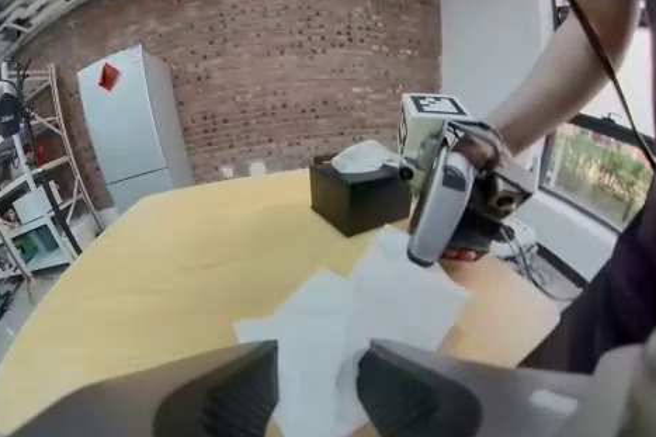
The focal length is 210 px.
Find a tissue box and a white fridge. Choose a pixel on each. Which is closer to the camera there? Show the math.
Tissue box: pixel (356, 203), depth ≈ 24.2 cm
White fridge: pixel (141, 94), depth ≈ 95.5 cm
Depths: 24.2 < 95.5
Closer to the camera: tissue box
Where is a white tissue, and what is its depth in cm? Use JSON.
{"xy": [365, 158], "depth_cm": 26.1}
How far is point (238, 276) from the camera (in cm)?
21.7
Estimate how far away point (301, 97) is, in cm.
167.9
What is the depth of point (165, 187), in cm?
129.5
